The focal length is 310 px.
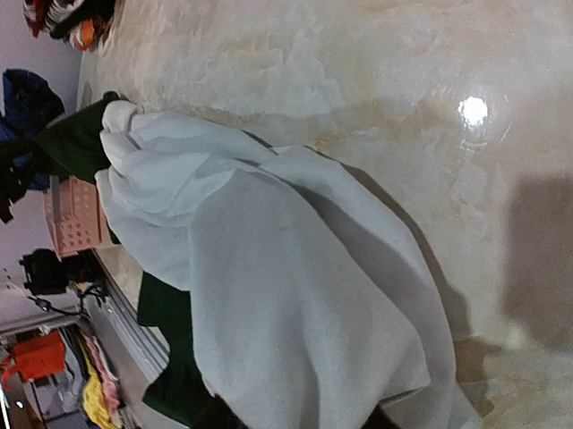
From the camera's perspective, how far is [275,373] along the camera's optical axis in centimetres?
7.7

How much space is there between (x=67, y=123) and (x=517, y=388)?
1.458 ft

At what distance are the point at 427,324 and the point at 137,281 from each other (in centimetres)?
35.2

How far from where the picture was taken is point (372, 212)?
0.13m

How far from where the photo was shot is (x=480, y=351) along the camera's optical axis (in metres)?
0.11

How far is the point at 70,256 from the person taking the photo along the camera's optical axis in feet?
1.66

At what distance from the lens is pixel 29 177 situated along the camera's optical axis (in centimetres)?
27.3

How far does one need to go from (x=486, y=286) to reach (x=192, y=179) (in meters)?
0.17

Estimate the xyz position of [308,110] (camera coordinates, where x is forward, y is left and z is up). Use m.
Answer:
(0.151, -0.010, 0.053)

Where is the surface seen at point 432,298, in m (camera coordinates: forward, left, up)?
(0.113, -0.059, -0.035)

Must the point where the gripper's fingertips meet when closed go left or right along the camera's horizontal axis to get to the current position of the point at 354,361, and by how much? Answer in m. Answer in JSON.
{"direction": "right", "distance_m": 0.018}

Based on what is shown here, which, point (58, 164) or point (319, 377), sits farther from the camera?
point (58, 164)

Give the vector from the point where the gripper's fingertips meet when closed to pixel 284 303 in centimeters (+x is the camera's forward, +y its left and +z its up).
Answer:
(0.2, 0.2, 2.4)

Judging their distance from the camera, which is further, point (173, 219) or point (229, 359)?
point (173, 219)

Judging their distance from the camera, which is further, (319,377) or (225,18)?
(225,18)

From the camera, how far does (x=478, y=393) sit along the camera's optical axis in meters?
0.10

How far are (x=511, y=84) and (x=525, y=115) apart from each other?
13 mm

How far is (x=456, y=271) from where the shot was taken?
0.368 ft

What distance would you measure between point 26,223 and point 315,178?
79.4 cm

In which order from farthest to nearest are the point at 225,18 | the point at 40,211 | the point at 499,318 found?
the point at 40,211
the point at 225,18
the point at 499,318

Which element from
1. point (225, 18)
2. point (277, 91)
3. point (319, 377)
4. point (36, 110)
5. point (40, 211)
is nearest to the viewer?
point (319, 377)

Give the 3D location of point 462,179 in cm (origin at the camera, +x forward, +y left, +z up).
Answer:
(10.6, -6.9, 1.4)

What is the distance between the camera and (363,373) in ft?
0.25

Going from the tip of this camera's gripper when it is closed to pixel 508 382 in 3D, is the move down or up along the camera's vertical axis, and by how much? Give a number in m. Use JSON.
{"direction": "down", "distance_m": 0.022}

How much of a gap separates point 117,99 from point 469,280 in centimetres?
38.4

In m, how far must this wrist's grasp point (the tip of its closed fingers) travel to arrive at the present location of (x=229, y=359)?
0.02

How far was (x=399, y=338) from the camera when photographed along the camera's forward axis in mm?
90
